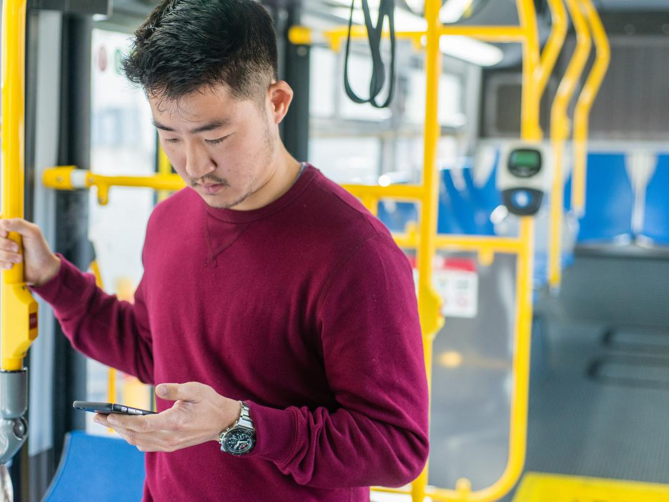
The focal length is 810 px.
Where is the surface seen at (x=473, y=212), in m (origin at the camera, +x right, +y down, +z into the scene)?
(1.04, -0.29, 6.07)

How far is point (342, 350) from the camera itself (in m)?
1.30

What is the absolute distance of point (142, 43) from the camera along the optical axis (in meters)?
1.30

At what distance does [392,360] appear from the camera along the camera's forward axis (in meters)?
1.31

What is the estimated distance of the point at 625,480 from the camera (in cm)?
436

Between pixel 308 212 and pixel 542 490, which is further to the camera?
pixel 542 490

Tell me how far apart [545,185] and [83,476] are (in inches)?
87.2

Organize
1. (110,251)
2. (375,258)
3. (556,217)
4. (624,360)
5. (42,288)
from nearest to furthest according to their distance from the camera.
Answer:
1. (375,258)
2. (42,288)
3. (110,251)
4. (556,217)
5. (624,360)

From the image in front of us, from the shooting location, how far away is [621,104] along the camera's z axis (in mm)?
8765

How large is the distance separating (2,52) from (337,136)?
2.76 m

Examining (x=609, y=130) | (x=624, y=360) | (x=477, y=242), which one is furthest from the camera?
(x=609, y=130)

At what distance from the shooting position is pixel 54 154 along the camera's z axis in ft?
6.62

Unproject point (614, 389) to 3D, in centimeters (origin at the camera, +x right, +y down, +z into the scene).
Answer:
(209, 104, 608)

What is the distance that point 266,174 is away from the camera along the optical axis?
4.57 feet

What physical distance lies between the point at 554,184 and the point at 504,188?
129cm

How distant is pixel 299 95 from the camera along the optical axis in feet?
9.87

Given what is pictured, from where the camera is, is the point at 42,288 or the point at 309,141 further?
the point at 309,141

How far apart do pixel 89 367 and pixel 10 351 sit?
733mm

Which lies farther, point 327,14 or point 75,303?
point 327,14

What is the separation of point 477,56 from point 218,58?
272 inches

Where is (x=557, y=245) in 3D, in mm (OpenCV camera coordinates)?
(1263, -28, 4614)

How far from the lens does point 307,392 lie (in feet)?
4.58

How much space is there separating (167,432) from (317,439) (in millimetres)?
249
